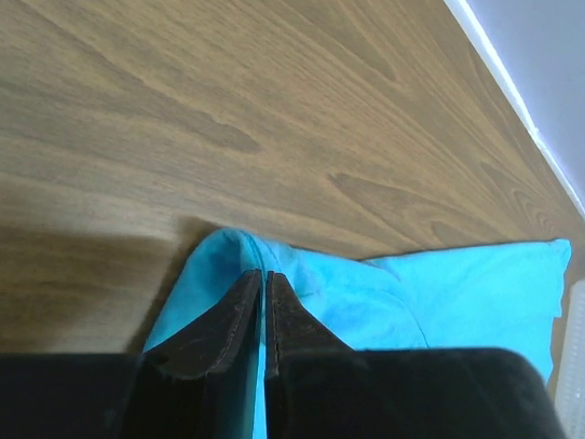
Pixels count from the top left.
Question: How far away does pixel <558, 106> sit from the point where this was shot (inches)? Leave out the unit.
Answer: 17.2

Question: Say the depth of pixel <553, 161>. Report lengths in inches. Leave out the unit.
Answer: 20.9

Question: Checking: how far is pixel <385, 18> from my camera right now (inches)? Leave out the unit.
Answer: 9.5

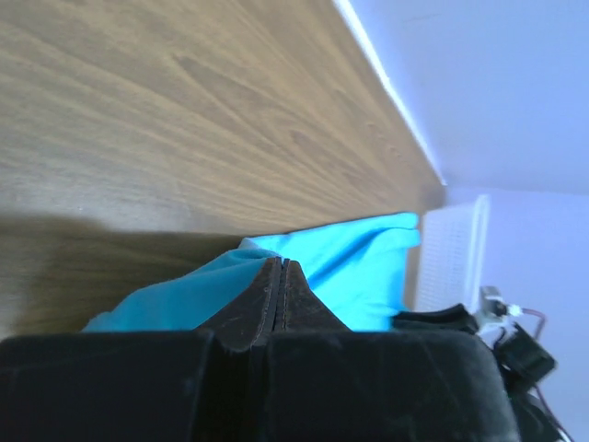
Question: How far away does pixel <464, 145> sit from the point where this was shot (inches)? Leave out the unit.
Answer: 27.4

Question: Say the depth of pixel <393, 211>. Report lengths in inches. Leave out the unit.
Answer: 22.4

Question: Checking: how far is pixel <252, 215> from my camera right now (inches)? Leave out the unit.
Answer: 10.7

